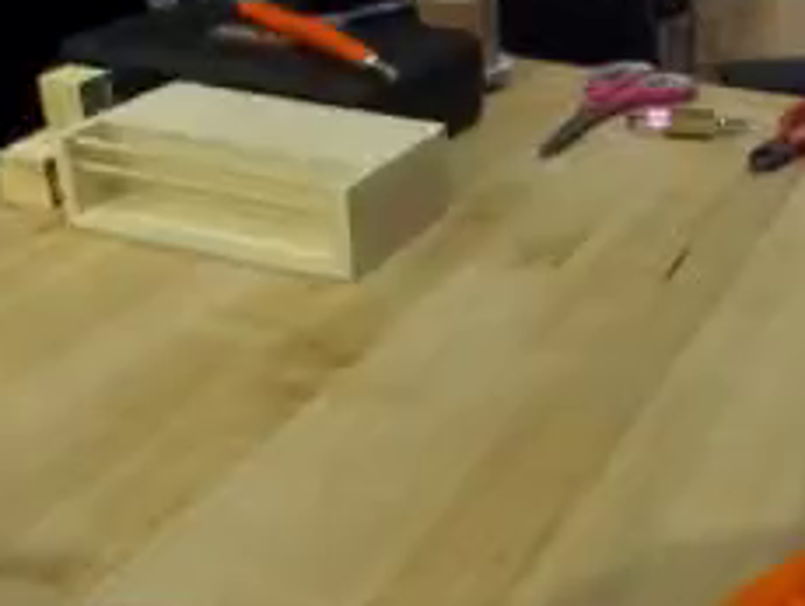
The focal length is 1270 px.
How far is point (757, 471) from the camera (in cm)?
52.4
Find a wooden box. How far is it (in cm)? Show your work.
Position in the image: (281, 183)
Edges: (62, 147), (442, 211)
Apparent size = √((442 - 62)² + (211 - 147)²) = 385 px
Real size ≈ 21.2 cm
Distance = focal length · real size / apparent size = 1270 · 21.2 / 385 = 69.9 cm
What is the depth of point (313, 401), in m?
0.561
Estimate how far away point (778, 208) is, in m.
0.770
